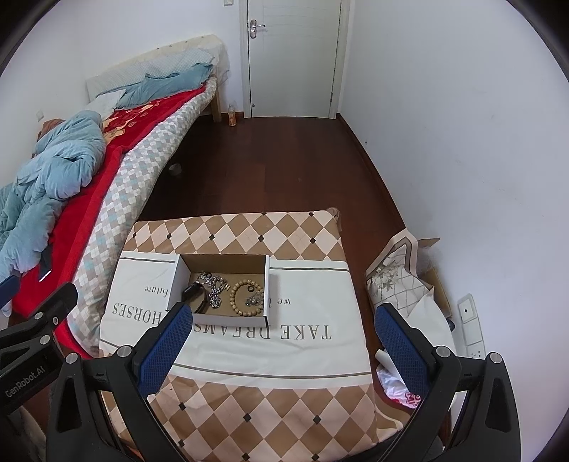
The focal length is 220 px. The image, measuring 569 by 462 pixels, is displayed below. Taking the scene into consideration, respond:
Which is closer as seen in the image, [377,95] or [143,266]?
[143,266]

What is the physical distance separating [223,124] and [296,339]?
208.2 centimetres

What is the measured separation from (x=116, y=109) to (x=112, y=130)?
64.3cm

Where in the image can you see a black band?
(194,293)

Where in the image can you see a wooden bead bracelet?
(239, 296)

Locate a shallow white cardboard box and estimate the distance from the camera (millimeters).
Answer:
(267, 281), 372 millimeters

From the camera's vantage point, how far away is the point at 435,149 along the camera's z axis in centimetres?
71.6

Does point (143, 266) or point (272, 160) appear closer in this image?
point (143, 266)

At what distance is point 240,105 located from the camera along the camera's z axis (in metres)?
1.833

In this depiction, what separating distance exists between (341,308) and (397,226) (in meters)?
0.900

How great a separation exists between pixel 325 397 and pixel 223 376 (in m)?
0.185

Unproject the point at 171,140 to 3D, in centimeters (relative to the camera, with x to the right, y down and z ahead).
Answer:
(-53.6, -49.2, 87.9)

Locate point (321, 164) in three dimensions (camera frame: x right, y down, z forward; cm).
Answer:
(27.3, -54.6, 146.8)

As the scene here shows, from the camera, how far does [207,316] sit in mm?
337

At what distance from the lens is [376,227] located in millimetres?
1143

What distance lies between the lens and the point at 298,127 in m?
1.827

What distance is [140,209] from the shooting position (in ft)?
2.113

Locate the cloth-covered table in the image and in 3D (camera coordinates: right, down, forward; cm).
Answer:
(313, 355), at (5.6, 20.8, 36.0)

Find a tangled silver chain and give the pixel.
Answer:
(214, 289)

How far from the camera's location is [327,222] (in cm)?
54.9

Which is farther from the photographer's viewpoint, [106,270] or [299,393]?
[106,270]

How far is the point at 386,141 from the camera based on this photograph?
1.147 meters
